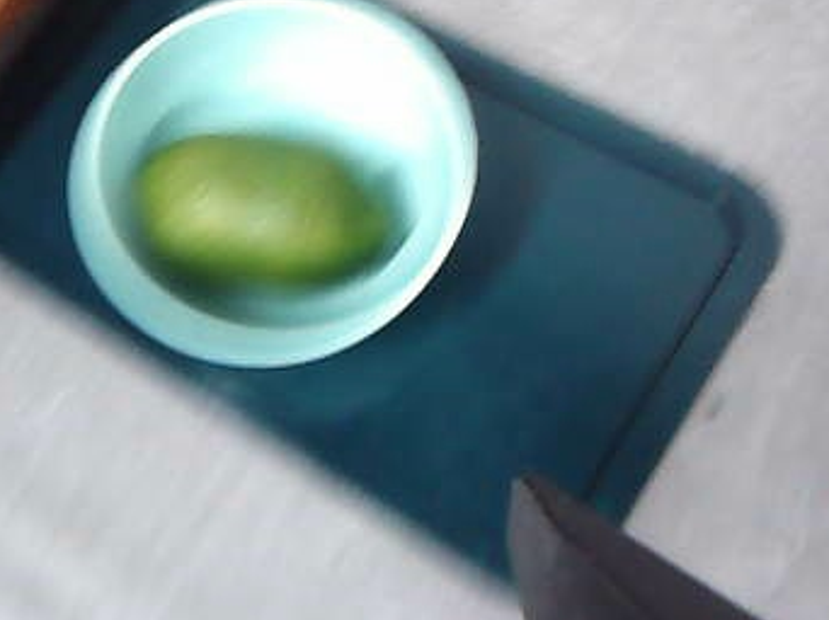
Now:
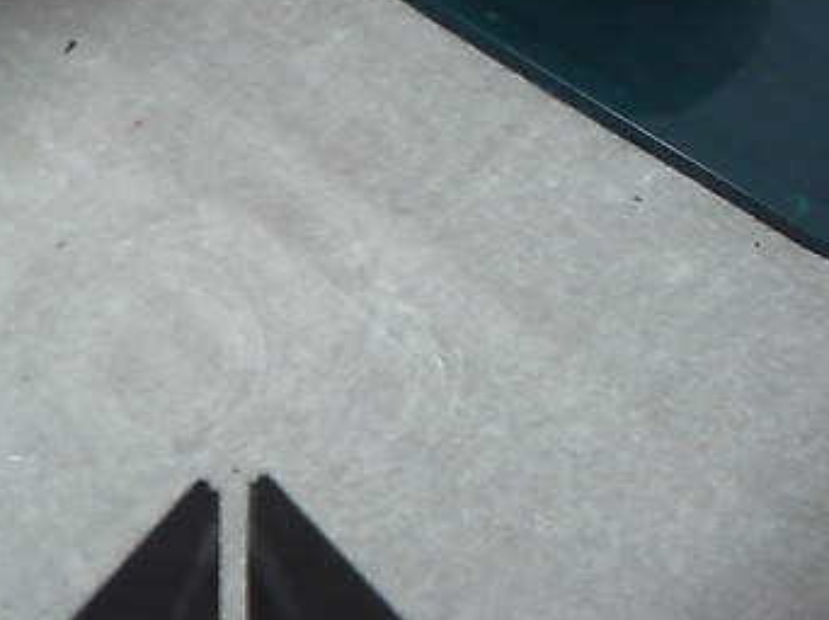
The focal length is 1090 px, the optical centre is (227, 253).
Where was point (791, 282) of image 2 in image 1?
out of view
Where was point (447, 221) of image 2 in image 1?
[176, 591]
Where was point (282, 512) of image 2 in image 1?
on the gripper
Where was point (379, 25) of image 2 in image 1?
[97, 382]
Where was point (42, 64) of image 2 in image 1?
out of view
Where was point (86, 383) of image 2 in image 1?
out of view
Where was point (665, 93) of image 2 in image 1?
[355, 446]
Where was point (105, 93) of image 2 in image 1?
out of view
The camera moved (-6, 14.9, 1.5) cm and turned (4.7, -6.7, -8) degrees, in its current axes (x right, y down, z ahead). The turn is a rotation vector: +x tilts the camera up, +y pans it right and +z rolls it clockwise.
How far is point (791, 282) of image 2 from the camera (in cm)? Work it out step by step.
In image 1: out of view, so can't triangulate
Depth ≈ 30.6 cm
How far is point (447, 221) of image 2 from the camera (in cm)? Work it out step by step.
In image 1: (176, 591)
Lens distortion: small
Corrected for the turn = (176, 591) rotated by (-4.7, 6.7, 8) degrees = (249, 689)
Disparity in y = 689 - 221 = 468 px
Pixels from centre = 689 - 253 = 436 px
Depth = (focal length × move down - pixels from centre × move ahead) / disparity = (1090 × 14.9 - 436 × 1.5) / 468 = (16241 - 654) / 468 = 15587 / 468 = 33.3 cm
